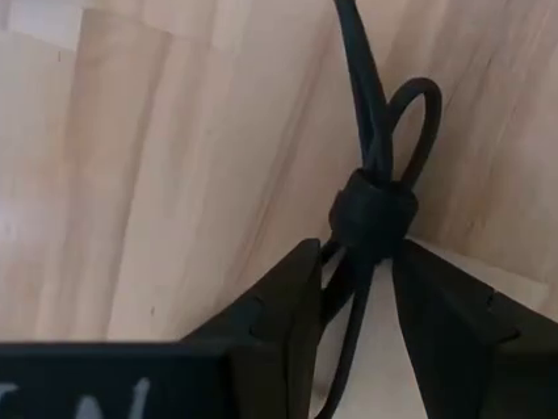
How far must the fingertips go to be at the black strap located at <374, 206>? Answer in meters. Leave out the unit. 0.022
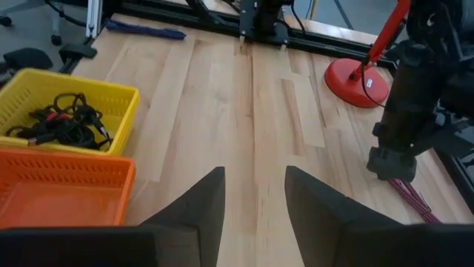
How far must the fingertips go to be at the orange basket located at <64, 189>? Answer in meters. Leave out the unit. 0.295
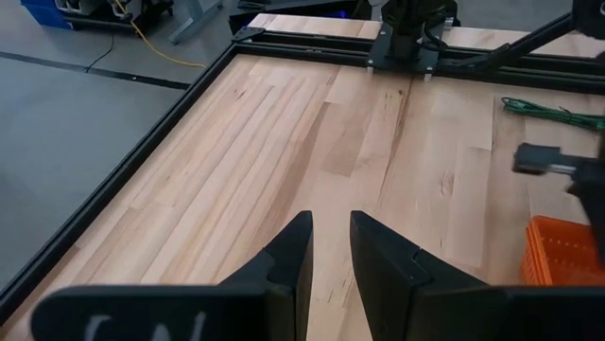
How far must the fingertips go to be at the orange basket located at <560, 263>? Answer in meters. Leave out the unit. 0.360
